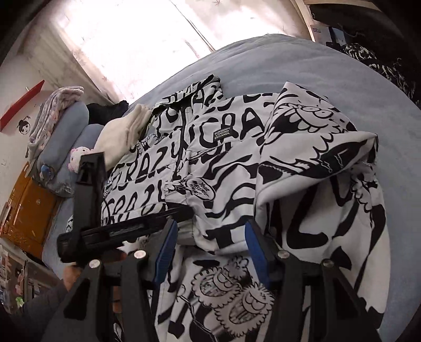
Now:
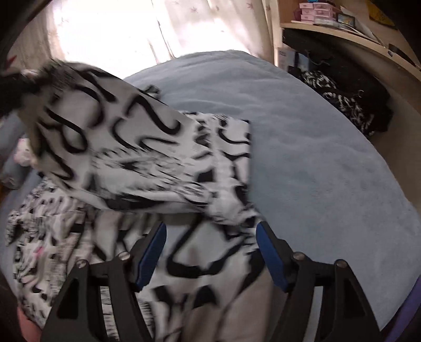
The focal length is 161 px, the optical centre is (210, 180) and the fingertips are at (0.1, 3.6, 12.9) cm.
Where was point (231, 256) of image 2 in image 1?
[355, 216]
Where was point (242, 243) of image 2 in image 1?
[359, 203]
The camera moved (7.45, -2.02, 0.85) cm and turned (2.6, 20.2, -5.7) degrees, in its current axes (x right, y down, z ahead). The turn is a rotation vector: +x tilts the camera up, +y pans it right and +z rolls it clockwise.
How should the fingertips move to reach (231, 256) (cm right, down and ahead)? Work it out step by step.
Match in image 1: (355, 216)
Lens distortion: too large to triangulate
Depth ~ 14.3 cm
Right of the camera ~ 2.0 cm
Down from the camera ~ 7.4 cm
From the fingertips = (right, down, depth) - fingertips = (2.0, 7.4, 14.3) - (0.1, 3.6, 12.9) = (1.9, 3.8, 1.4) cm
Between the fingers? no
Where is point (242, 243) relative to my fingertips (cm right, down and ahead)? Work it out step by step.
Match in image 1: (359, 203)
Lens distortion: too large to triangulate
Depth ~ 15.4 cm
Right of the camera ~ 3.2 cm
Down from the camera ~ 6.5 cm
From the fingertips = (right, down, depth) - fingertips = (3.2, 6.5, 15.4) - (0.1, 3.6, 12.9) = (3.1, 2.9, 2.5) cm
Between the fingers? no
